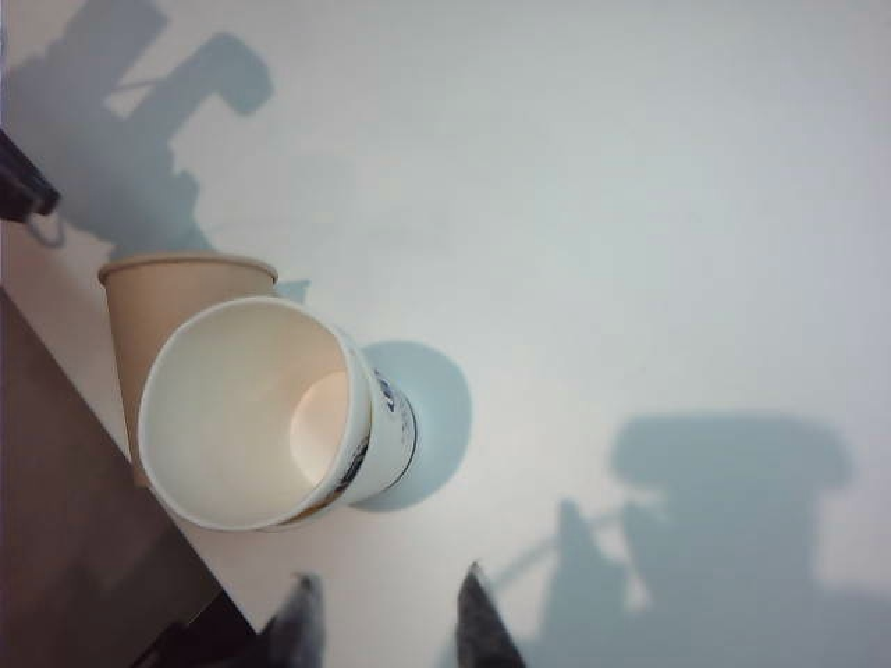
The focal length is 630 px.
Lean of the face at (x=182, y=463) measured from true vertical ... 5 deg
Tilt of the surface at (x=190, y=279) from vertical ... 49 deg
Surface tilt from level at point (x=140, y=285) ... 13 deg
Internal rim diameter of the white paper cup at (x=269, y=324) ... 6.6 centimetres
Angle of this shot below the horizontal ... 71 deg
